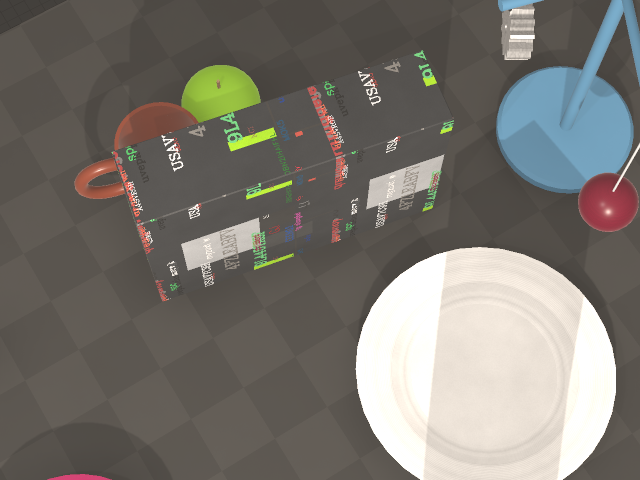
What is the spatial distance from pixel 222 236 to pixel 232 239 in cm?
1.4

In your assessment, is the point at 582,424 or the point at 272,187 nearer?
the point at 272,187

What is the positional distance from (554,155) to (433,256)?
0.431 feet

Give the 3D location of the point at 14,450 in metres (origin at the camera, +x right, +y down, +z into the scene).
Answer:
(-0.224, 0.154, 0.940)

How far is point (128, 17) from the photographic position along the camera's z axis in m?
1.070

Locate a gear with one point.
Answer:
[518,33]

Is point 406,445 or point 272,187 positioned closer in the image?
point 272,187

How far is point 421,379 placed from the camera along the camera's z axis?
95.8 cm

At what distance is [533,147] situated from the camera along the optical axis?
1.017m

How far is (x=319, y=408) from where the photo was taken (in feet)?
3.129

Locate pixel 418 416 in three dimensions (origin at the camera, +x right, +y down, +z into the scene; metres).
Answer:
(0.073, 0.130, 0.946)

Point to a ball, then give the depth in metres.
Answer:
(608, 202), 0.871 metres

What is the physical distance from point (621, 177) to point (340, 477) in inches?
11.66

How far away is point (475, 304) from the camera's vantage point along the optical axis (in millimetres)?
980

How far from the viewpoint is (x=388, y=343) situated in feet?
3.150

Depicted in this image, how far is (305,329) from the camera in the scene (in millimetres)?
975

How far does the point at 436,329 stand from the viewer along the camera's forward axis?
0.972 meters

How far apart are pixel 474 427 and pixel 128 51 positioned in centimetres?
41.6
